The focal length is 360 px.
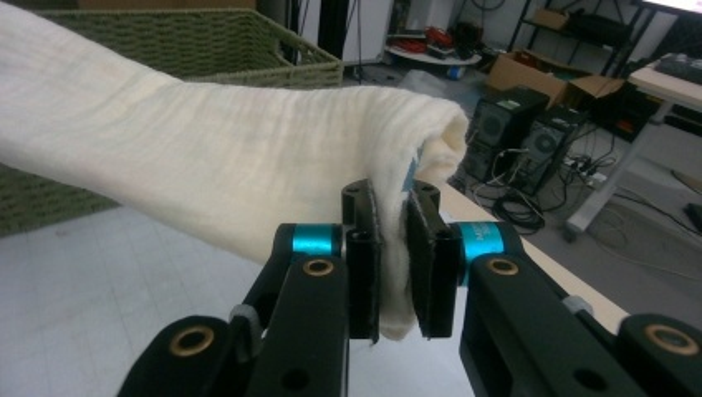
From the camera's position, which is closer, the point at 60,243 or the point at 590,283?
the point at 60,243

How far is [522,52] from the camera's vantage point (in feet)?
8.569

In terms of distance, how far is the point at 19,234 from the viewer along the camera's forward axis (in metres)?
0.323

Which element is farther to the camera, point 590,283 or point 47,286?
point 590,283

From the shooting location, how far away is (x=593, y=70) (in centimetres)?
271.6

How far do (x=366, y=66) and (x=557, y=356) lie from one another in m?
2.947

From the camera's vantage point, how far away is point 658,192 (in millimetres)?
1890

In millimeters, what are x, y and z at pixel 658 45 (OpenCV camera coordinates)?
(1995, -990, 2320)

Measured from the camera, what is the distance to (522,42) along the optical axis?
3034 millimetres

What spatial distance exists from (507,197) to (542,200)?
0.194 metres

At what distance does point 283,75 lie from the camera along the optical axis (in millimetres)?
399

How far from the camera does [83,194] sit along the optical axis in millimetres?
337

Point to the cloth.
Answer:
(207, 166)

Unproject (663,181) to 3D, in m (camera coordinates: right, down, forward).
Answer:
(1.747, -0.094, 1.996)

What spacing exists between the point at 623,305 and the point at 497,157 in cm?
72.8

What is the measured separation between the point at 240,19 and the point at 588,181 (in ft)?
6.240

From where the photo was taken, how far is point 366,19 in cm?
228.1
